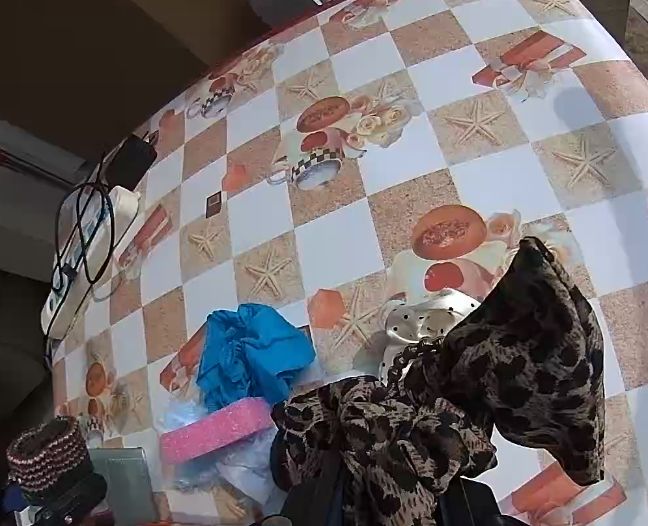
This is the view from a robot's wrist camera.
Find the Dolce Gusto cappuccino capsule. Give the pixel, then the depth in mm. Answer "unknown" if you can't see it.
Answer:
unknown
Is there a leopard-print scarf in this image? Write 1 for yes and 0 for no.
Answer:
1
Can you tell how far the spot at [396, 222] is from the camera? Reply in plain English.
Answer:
The spot at [396, 222] appears at a camera distance of 295 millimeters.
